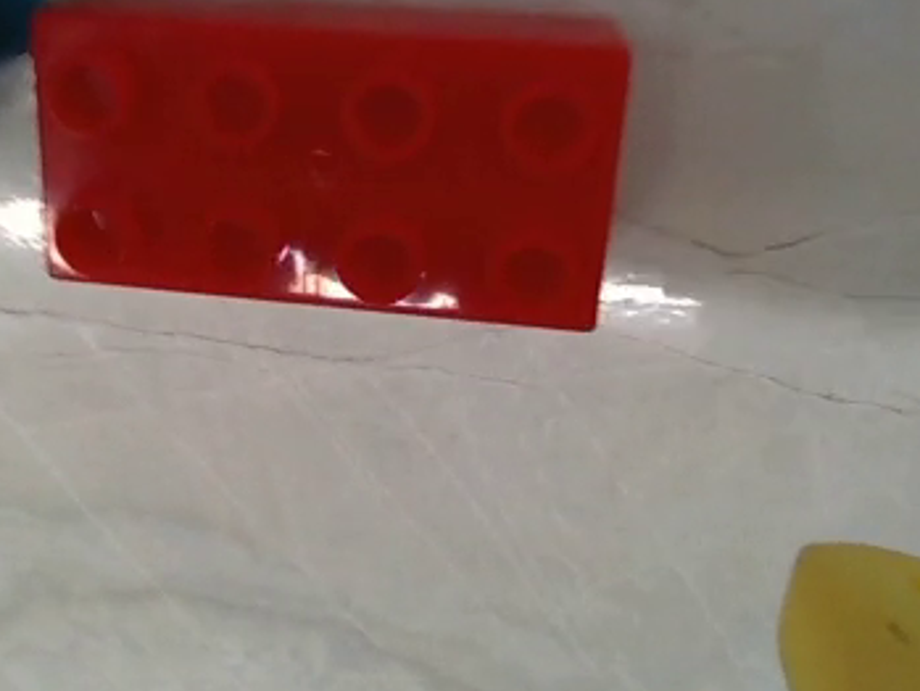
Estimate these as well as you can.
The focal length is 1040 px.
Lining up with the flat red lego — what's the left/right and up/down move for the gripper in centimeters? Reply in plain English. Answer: Shift 0.0cm left and 2.8cm up.
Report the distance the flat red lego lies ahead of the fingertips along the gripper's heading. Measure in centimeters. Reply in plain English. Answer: 3.3cm forward.
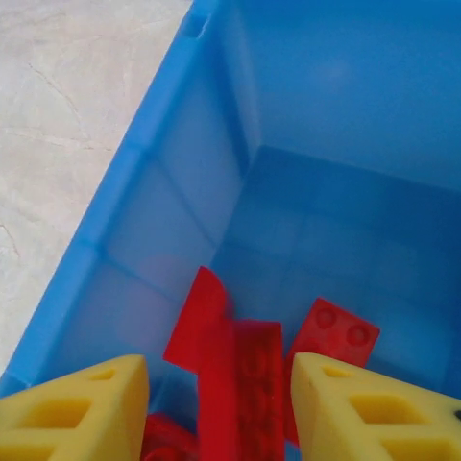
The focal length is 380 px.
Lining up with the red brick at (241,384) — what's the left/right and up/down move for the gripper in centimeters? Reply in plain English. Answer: Shift 1.0cm right and 5.2cm down.
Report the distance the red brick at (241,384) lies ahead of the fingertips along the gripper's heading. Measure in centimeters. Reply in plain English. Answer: 4.4cm forward.
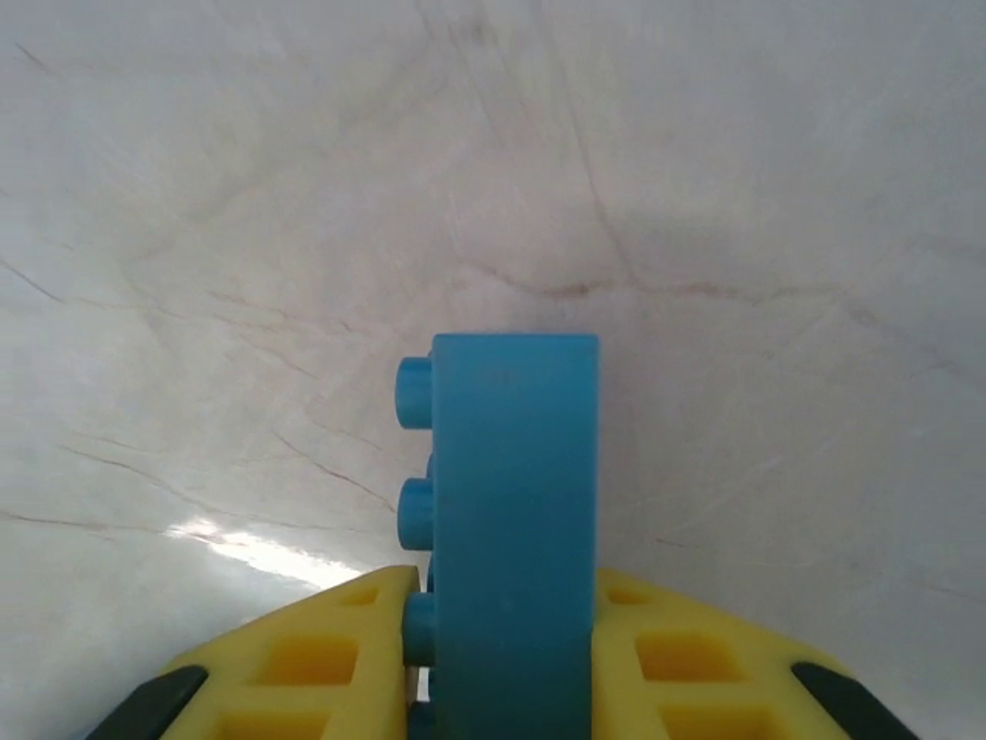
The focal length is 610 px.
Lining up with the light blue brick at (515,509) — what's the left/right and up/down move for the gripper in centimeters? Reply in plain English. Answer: Shift 0.2cm right and 2.7cm up.
